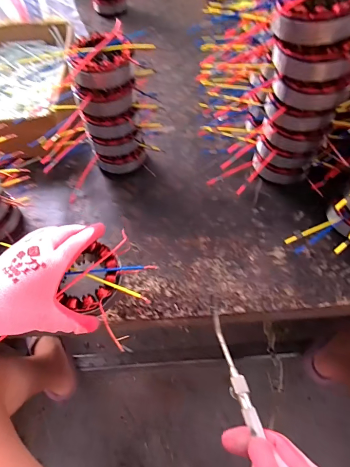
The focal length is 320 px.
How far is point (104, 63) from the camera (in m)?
0.392
